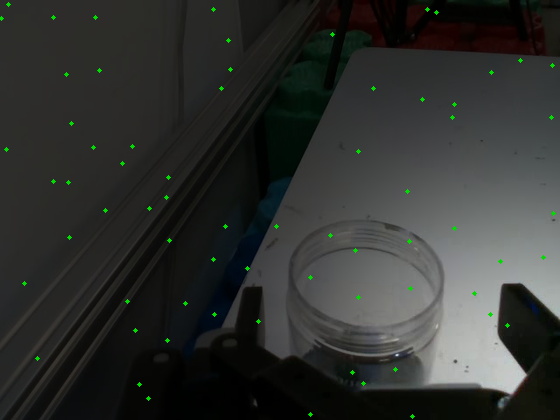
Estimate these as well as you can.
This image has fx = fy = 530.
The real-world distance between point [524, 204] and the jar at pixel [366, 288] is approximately 35.5 centimetres.
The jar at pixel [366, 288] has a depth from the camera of 22.0 centimetres.
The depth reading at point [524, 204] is 51.2 centimetres.
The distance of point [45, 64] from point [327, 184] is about 29.4 centimetres.
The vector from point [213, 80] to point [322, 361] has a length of 68.4 centimetres.
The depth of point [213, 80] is 82.5 centimetres.
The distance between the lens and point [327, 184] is 56.1 centimetres.
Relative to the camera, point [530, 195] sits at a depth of 52.3 centimetres.
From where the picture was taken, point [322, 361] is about 20.4 centimetres away.
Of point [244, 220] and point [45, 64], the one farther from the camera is point [244, 220].
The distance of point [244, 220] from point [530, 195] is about 64.2 centimetres.
